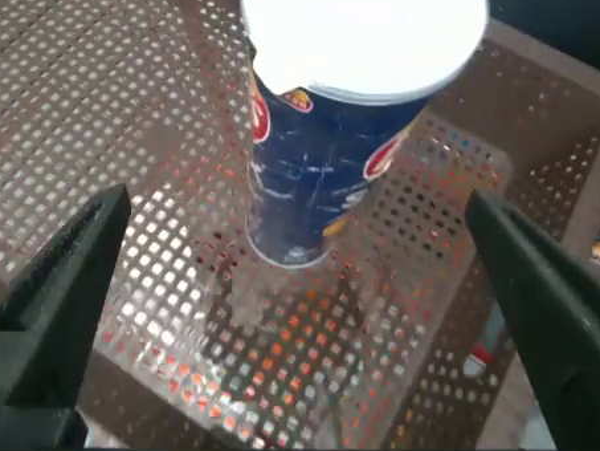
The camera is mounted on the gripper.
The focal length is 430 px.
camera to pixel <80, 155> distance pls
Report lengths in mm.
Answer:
That's 300 mm.
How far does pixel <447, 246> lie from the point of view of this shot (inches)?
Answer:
It's roughly 12.3 in from the lens.
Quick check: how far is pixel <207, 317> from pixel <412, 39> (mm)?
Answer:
Looks like 219 mm.
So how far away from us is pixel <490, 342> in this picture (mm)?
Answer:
Depth: 250 mm.
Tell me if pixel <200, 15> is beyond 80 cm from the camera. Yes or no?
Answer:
No.
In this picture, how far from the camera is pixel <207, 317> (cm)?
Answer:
Roughly 28.0 cm.
